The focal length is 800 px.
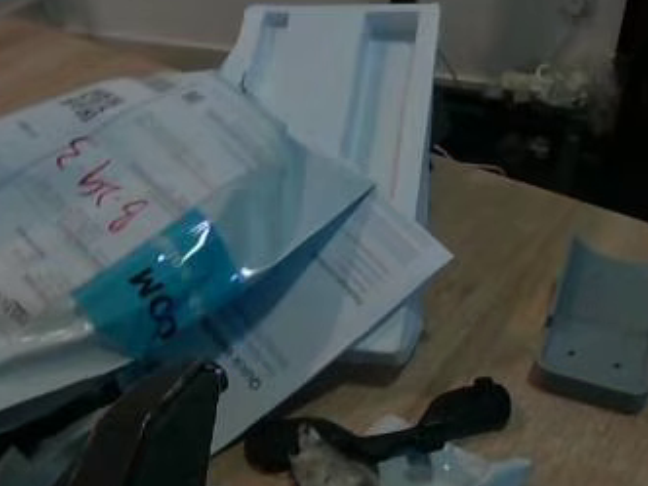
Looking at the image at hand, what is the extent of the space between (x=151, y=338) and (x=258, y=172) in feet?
0.262

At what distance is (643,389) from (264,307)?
0.150 meters

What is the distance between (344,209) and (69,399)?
5.05 inches

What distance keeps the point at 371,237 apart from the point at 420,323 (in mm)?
48

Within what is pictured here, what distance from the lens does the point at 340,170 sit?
34.3cm

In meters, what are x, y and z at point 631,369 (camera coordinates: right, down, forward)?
(0.121, 0.050, 0.306)

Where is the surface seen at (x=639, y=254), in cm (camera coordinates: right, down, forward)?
(15.4, 0.6, 37.9)

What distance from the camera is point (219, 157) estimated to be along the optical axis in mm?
321

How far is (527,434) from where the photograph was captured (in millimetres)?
295

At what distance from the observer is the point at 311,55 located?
0.385m

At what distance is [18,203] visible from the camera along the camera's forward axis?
1.019 feet

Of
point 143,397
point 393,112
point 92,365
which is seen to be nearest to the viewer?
point 143,397

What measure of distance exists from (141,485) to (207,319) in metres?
0.243

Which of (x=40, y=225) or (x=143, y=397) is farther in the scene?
(x=40, y=225)

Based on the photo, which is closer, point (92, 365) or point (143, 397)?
point (143, 397)

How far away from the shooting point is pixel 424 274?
316mm

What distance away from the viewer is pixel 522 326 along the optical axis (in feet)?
1.126

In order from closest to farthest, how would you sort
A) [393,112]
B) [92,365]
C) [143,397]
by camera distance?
[143,397]
[92,365]
[393,112]

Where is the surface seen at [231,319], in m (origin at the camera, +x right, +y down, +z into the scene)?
(-0.036, 0.030, 0.320)

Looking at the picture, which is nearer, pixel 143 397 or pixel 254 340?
pixel 143 397

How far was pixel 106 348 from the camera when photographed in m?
0.276

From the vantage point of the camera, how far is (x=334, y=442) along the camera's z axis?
0.916 ft

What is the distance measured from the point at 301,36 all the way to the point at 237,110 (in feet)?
0.241
